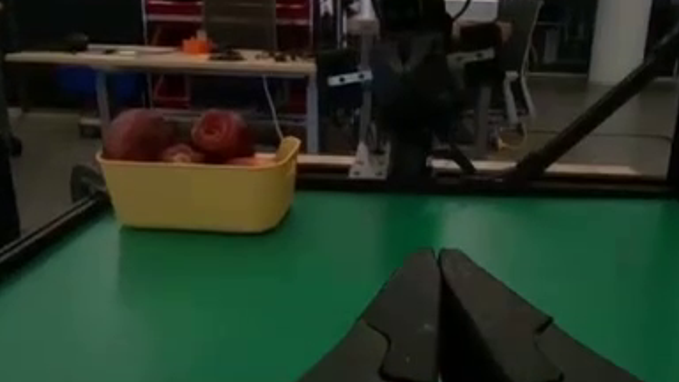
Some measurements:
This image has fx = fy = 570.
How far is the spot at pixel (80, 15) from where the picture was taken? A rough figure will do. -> Depth: 410 centimetres.
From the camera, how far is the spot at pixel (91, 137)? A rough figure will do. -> It's roughly 433 centimetres from the lens.
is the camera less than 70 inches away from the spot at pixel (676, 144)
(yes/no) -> yes
